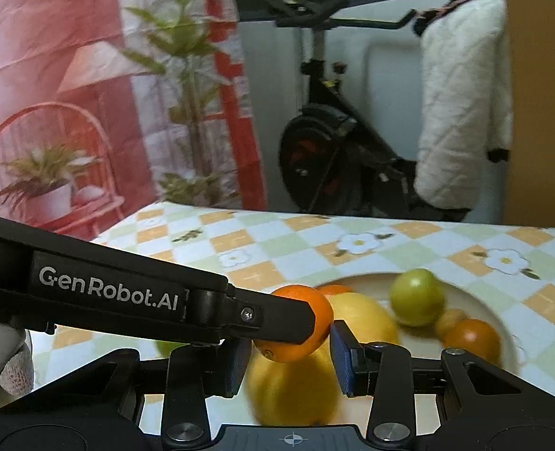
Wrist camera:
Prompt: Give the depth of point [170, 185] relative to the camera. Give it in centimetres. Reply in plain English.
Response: In this image, the depth of point [170, 185] is roughly 107.8 cm.

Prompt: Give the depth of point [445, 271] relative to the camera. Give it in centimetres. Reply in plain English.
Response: In this image, the depth of point [445, 271] is roughly 34.0 cm.

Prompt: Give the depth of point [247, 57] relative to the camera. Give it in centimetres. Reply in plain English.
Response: In this image, the depth of point [247, 57] is roughly 147.5 cm.

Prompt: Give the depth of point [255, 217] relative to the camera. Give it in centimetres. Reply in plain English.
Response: In this image, the depth of point [255, 217] is roughly 55.6 cm.

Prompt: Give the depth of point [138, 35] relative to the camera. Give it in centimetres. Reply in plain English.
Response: In this image, the depth of point [138, 35] is roughly 88.1 cm.

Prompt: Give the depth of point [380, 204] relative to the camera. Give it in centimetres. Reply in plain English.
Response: In this image, the depth of point [380, 204] is roughly 125.8 cm.

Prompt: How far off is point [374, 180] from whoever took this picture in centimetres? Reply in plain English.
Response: The distance between the camera and point [374, 180] comes out to 124.0 cm.

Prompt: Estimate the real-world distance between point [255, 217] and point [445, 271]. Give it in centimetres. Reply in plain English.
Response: In the real scene, point [255, 217] and point [445, 271] are separated by 30.8 cm, point to point.

